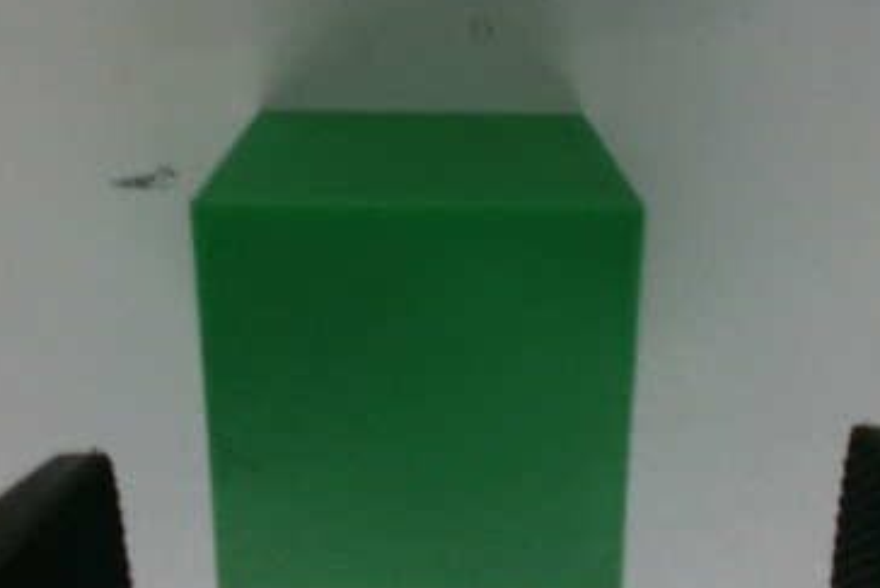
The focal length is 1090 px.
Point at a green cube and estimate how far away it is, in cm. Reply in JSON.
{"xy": [421, 240], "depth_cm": 11.3}
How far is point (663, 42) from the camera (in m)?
0.157
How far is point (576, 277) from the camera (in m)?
0.116
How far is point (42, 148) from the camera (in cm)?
16.3
